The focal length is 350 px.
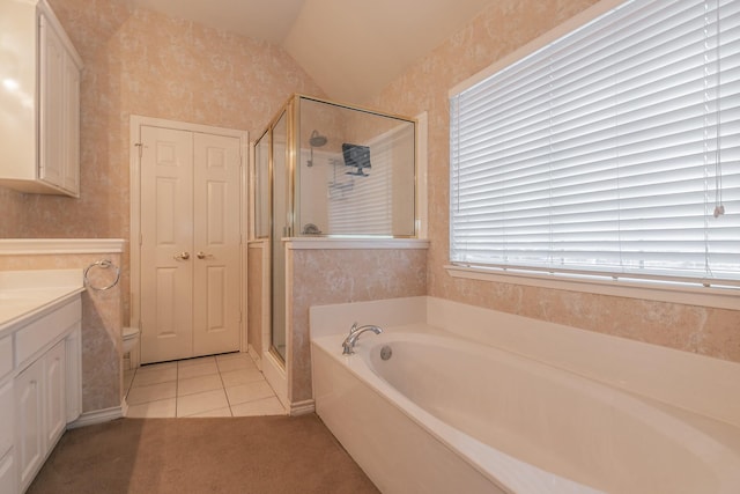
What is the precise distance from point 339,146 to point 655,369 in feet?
6.54

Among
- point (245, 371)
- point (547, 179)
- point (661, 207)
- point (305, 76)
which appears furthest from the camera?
point (305, 76)

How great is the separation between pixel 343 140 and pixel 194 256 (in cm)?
175

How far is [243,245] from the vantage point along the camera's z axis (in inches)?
128

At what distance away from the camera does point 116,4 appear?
9.16 feet

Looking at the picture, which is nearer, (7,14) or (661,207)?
(661,207)

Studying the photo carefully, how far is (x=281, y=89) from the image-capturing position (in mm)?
3430

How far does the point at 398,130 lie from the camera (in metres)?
2.55

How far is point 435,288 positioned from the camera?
7.89 feet

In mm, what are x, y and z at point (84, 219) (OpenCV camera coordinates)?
(-2206, -215, 2688)

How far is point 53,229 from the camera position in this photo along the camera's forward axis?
259cm

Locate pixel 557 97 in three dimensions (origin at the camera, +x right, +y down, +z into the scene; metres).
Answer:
(0.87, -0.69, 1.61)

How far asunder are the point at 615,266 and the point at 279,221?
6.35 ft

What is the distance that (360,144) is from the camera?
2430 mm

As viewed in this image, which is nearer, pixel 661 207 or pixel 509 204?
pixel 661 207

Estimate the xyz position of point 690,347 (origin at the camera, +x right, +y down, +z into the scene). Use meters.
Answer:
(1.12, 0.35, 1.21)

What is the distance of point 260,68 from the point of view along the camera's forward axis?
335 centimetres

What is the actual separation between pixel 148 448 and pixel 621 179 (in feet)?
8.13

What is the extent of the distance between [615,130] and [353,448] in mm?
1778

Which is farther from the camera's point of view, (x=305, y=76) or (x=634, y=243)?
(x=305, y=76)

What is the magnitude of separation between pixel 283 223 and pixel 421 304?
43.1 inches

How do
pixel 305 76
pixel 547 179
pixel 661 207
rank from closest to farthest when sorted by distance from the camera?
pixel 661 207 → pixel 547 179 → pixel 305 76

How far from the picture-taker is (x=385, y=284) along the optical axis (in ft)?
7.59
